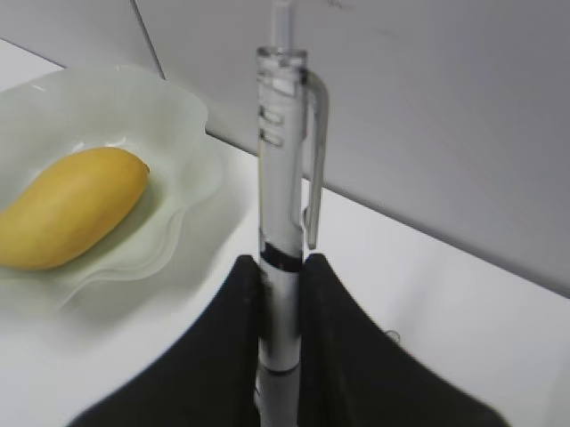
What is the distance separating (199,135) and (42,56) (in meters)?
0.246

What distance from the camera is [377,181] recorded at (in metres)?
0.316

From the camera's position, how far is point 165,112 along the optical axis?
36.5cm

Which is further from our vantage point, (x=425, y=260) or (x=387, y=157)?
(x=425, y=260)

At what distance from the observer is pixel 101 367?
0.280 meters

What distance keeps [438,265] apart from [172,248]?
0.184 meters

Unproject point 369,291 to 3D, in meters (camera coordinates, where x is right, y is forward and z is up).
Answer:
(0.057, 0.301, -0.065)

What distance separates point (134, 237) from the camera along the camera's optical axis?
1.111 feet

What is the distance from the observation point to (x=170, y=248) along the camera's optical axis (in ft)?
0.932

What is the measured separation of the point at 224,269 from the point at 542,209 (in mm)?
206

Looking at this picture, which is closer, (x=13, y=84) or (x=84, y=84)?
(x=84, y=84)

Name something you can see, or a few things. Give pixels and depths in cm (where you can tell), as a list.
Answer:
- mango (72, 208): 29.8 cm
- green plate (183, 133): 35.6 cm
- clear pen (283, 179)

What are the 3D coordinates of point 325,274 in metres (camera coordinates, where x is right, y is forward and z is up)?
(0.009, 0.104, -0.018)

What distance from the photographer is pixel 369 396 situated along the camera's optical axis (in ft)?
0.201

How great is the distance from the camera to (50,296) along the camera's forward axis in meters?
0.286

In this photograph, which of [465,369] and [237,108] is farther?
[237,108]

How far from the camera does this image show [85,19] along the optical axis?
0.366 metres

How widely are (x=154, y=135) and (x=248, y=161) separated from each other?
8.5 centimetres
